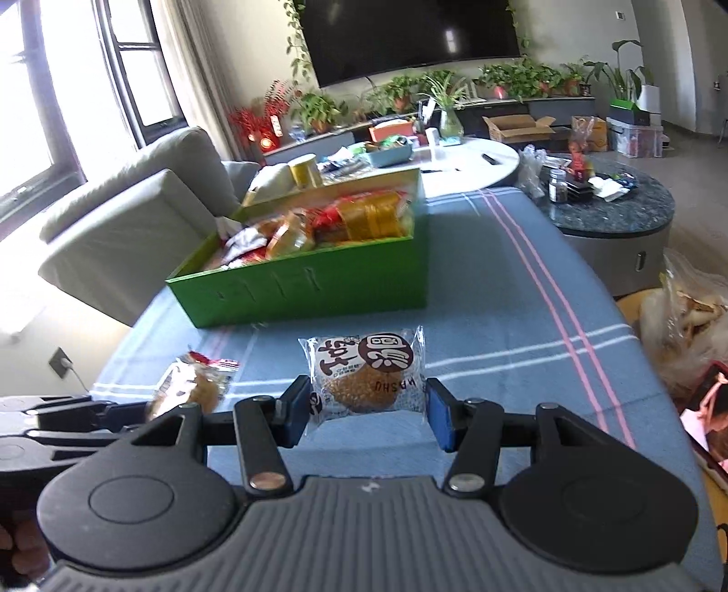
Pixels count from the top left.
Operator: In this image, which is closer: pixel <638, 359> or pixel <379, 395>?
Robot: Pixel <379, 395>.
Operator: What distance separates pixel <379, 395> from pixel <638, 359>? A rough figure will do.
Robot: About 20 cm.
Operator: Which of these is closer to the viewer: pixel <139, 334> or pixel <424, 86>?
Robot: Pixel <139, 334>.
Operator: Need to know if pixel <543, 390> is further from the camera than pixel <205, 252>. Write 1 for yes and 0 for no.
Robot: 0
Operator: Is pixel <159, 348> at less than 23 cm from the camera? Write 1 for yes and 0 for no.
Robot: 0
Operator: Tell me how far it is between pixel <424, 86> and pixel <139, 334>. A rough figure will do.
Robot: About 242 cm.
